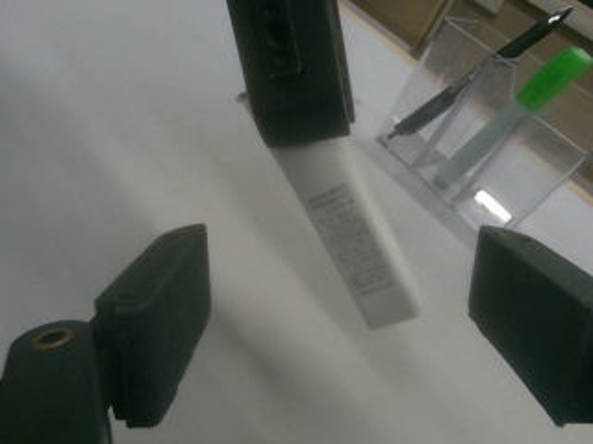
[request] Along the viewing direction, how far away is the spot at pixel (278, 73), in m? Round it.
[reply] 0.10 meters or so.
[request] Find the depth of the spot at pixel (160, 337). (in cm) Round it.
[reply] Approximately 7 centimeters.
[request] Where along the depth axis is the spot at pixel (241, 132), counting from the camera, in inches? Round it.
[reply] About 11 inches from the camera.
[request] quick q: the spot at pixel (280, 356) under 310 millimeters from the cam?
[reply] Yep
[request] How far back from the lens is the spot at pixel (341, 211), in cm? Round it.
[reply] About 12 centimeters.
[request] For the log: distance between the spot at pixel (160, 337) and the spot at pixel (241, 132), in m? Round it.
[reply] About 0.22 meters apart.
